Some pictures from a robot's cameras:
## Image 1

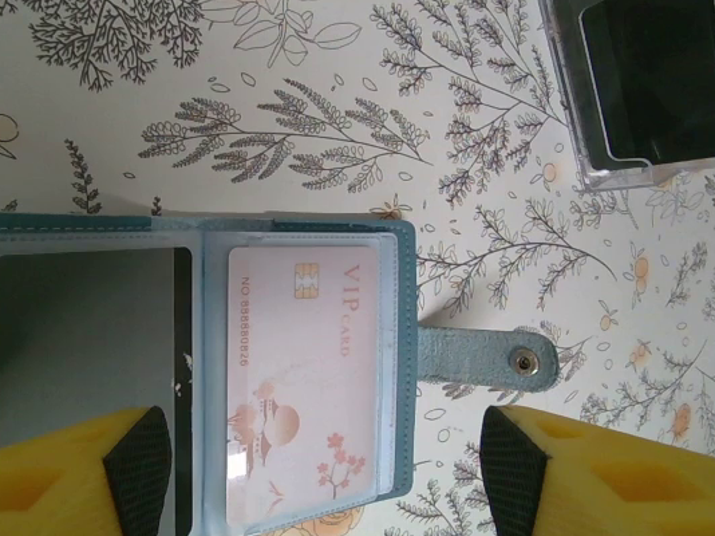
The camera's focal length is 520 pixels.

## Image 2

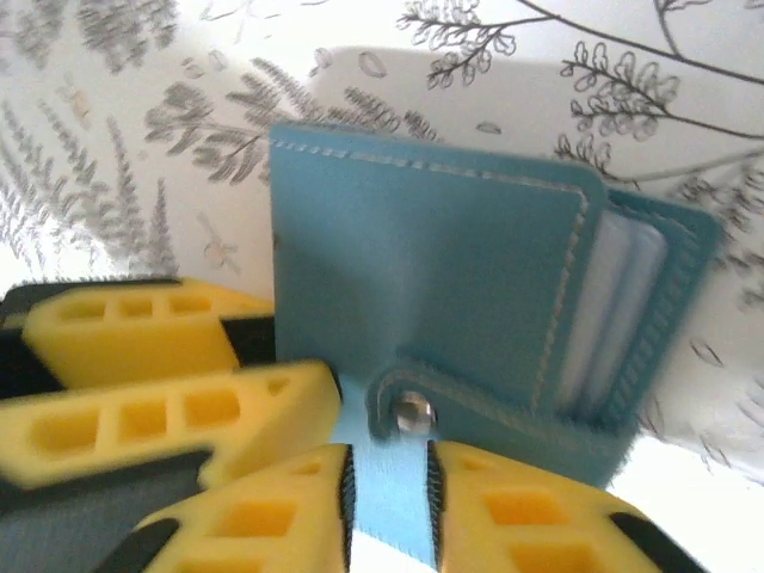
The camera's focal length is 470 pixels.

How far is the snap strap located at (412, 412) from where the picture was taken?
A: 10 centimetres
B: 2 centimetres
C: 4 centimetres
A
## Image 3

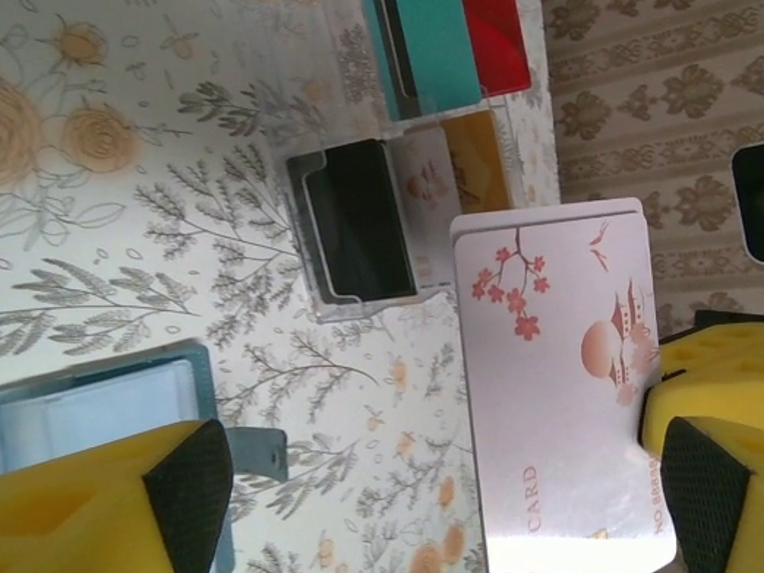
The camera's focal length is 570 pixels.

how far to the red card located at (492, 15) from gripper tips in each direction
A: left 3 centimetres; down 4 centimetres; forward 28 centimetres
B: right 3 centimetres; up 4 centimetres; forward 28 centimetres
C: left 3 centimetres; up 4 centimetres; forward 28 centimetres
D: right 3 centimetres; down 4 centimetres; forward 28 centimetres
B
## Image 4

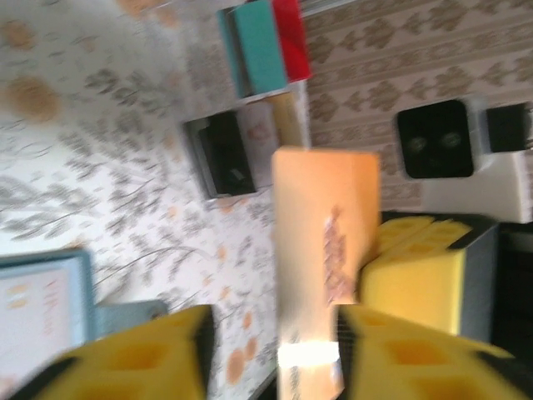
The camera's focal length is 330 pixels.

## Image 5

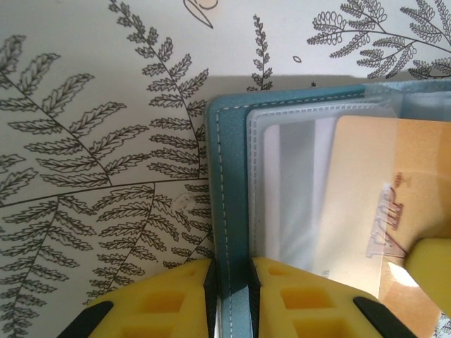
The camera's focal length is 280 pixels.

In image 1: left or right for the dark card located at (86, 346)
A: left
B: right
A
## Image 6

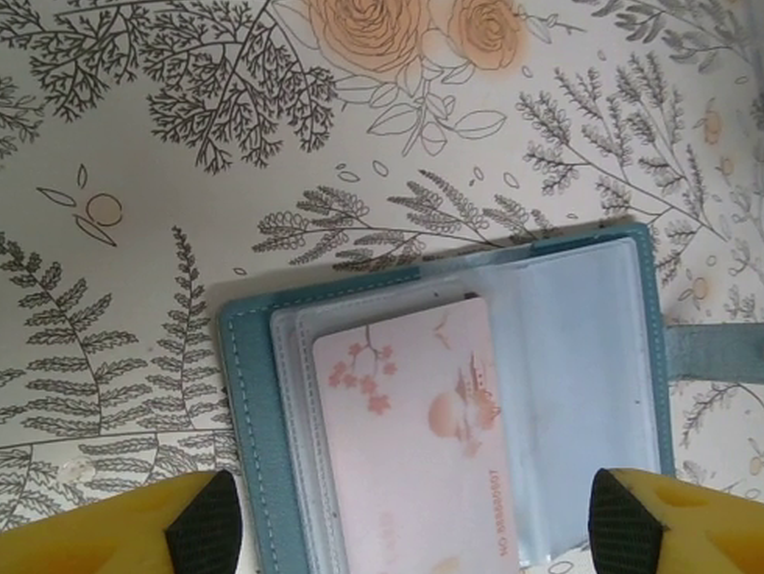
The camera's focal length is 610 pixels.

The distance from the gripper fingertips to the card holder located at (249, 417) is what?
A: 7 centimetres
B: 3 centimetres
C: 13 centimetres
A
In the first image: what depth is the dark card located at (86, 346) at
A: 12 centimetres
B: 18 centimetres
A
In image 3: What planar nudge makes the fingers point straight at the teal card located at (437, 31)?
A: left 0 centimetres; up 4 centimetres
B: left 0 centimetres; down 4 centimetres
A
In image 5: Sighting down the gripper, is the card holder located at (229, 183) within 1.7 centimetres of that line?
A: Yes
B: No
B
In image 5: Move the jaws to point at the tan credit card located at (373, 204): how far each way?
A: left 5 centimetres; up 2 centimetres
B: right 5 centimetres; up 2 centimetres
B
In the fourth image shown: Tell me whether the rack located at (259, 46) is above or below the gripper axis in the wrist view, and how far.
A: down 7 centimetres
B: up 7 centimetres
B
